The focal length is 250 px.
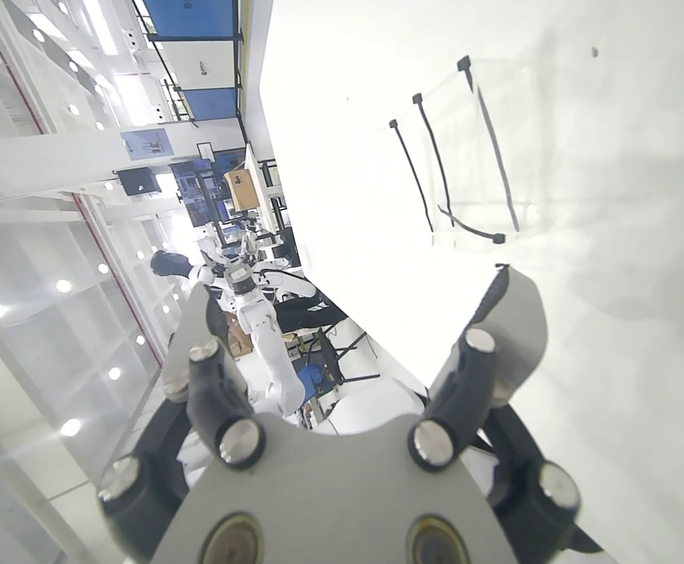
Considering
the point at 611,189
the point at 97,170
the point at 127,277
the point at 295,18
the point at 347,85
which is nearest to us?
the point at 611,189

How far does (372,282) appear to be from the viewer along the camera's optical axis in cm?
41.3

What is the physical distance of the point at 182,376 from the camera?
0.087 m

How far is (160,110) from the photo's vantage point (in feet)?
12.176

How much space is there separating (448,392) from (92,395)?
191.93 inches

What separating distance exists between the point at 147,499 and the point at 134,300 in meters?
5.665

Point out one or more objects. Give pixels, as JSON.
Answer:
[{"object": "zip ties", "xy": [439, 163]}]

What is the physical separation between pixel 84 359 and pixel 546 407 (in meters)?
4.877

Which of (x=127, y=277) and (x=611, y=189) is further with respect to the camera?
(x=127, y=277)

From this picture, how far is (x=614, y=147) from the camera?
9.4 centimetres

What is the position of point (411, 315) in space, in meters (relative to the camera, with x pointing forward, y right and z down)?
(0.320, 0.091, 0.042)

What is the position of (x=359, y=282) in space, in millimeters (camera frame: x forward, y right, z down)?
(469, 35, -2)

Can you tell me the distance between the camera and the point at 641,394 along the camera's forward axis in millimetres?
116

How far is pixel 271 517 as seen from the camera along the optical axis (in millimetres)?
50

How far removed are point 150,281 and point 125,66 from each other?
3.371m

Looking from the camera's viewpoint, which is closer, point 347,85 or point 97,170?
point 347,85

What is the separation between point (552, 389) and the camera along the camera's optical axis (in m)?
0.160

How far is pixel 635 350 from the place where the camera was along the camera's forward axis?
11.1cm
